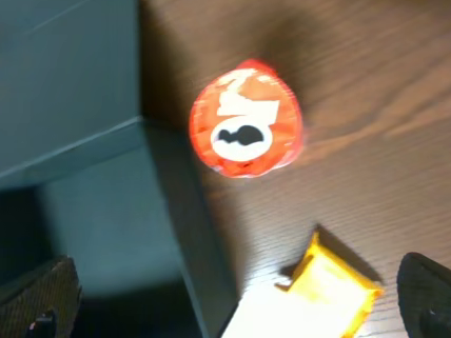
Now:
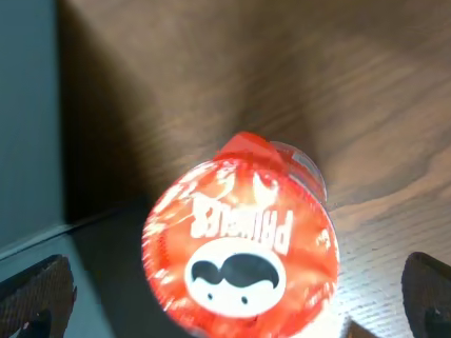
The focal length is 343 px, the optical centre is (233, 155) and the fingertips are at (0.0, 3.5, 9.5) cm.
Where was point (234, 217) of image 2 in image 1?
[244, 103]
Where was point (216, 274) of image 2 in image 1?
[230, 137]
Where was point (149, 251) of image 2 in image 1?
[194, 121]
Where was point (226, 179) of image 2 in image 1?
[240, 82]
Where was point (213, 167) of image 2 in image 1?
[234, 75]
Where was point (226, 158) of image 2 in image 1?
[242, 70]
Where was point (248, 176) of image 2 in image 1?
[253, 80]
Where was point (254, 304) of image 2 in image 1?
[250, 154]
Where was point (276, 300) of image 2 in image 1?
[263, 152]
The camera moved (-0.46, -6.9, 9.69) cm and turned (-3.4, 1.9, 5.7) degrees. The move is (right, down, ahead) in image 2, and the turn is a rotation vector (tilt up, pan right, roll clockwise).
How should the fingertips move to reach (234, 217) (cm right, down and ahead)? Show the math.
Same point in image 1: (244, 103)
Lens distortion: small
With the camera's turn undone = (244, 103) rotated by (3.4, -1.9, -5.7) degrees = (226, 82)
Parallax in y = 82 − 217 = -135 px
Pixels from centre = 82 − 155 = -73 px
Depth = (focal length × move down − pixels from centre × move ahead) ÷ parallax = (343 × (-6.9) − (-73) × 9.69) ÷ (-135) = (-2366.7 − (-707.37)) ÷ (-135) = -1659.33 ÷ (-135) = 12.3 cm
Right of the camera = (x − centre x) × depth ÷ focal length = (234 − 233) × 12.3 ÷ 343 = 0.0 cm
Down from the camera = (y − centre y) × depth ÷ focal length = (217 − 155) × 12.3 ÷ 343 = 2.2 cm
From the fingertips = (right, down, depth) − fingertips = (0.0, 2.2, 12.3) − (0.0, 3.5, 9.5) = (0.0, -1.3, 2.8) cm
Between the fingers? no
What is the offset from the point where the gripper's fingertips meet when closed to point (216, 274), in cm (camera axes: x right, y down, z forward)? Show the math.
Same point in image 1: (230, 137)
Lens distortion: small
With the camera's turn undone = (230, 137) rotated by (3.4, -1.9, -5.7) degrees = (216, 117)
Parallax in y = 117 − 274 = -157 px
Pixels from centre = 117 − 155 = -38 px
Depth = (focal length × move down − pixels from centre × move ahead) ÷ parallax = (343 × (-6.9) − (-38) × 9.69) ÷ (-157) = (-2366.7 − (-368.22)) ÷ (-157) = -1998.48 ÷ (-157) = 12.7 cm
Right of the camera = (x − centre x) × depth ÷ focal length = (216 − 233) × 12.7 ÷ 343 = -0.6 cm
Down from the camera = (y − centre y) × depth ÷ focal length = (274 − 155) × 12.7 ÷ 343 = 4.4 cm
From the fingertips = (right, down, depth) − fingertips = (-0.6, 4.4, 12.7) − (0.0, 3.5, 9.5) = (-0.6, 0.9, 3.2) cm
Between the fingers? no
